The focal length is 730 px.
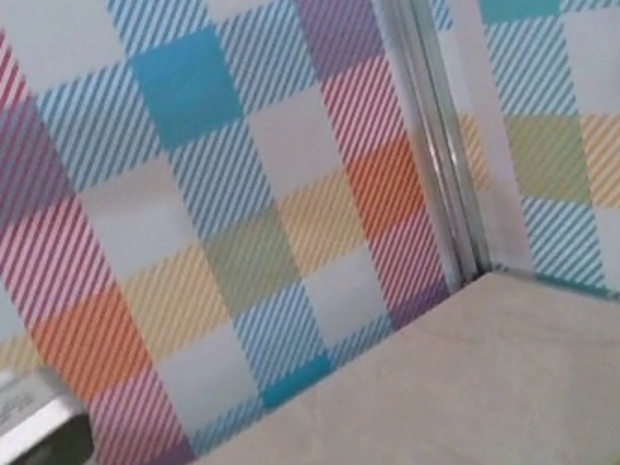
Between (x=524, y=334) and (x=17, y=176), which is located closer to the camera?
(x=17, y=176)

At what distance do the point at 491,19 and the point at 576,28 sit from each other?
8.9 centimetres

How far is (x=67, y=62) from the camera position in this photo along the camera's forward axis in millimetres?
586

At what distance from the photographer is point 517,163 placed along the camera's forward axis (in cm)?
74.0

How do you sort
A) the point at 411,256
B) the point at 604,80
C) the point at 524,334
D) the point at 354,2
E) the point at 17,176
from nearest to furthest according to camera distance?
the point at 17,176, the point at 604,80, the point at 524,334, the point at 354,2, the point at 411,256

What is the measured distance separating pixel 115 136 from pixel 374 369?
316mm

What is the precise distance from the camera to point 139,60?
620mm

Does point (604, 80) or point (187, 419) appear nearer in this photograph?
point (604, 80)

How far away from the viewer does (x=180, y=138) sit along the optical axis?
64.9cm

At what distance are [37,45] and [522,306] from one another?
49.3cm

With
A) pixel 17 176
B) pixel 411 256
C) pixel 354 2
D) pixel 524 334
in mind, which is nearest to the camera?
pixel 17 176

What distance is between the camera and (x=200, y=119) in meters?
0.658

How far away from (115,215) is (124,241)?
0.025 m

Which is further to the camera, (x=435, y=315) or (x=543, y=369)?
(x=435, y=315)

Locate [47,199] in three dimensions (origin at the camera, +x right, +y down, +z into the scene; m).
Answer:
(-0.218, -0.028, 0.591)

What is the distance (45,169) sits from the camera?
0.587 m

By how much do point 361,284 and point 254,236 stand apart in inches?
5.69

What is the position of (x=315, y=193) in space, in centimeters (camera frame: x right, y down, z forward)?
(0.5, -3.8, 73.7)

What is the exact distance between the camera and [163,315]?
66.4cm

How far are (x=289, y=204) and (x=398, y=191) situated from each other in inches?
5.39

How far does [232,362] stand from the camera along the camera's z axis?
0.710 metres

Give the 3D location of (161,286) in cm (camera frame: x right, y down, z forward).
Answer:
(-13.6, 4.9, 65.8)

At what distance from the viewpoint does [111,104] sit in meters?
0.611
